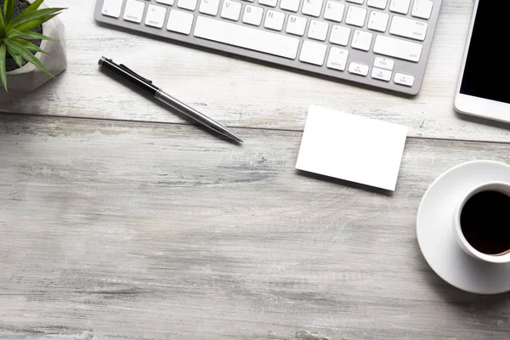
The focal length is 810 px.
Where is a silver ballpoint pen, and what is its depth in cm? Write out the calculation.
Position in the image: (165, 96)
Endpoints: (100, 59), (241, 140)
Span in the image = √((241 − 100)² + (140 − 59)²) = 163 px
True span ≈ 14.3 cm
Distance = focal length × true span ÷ span in the image = 810 × 14.3 ÷ 163 = 71.1 cm
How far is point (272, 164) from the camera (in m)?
0.712
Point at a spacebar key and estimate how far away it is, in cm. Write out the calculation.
Position in the image: (246, 37)
Endpoints: (195, 25), (297, 49)
Span in the image = √((297 − 195)² + (49 − 25)²) = 105 px
True span ≈ 9.1 cm
Distance = focal length × true span ÷ span in the image = 810 × 9.1 ÷ 105 = 70.2 cm
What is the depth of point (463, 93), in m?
0.696
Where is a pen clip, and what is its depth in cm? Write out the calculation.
Position in the image: (134, 73)
Endpoints: (119, 65), (151, 82)
Span in the image = √((151 − 119)² + (82 − 65)²) = 36 px
True span ≈ 3.2 cm
Distance = focal length × true span ÷ span in the image = 810 × 3.2 ÷ 36 = 72.0 cm
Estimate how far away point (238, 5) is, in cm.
70.5
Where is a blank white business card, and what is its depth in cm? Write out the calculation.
Position in the image: (352, 148)
Endpoints: (303, 136), (401, 159)
Span in the image = √((401 − 303)² + (159 − 136)²) = 101 px
True span ≈ 8.8 cm
Distance = focal length × true span ÷ span in the image = 810 × 8.8 ÷ 101 = 70.6 cm
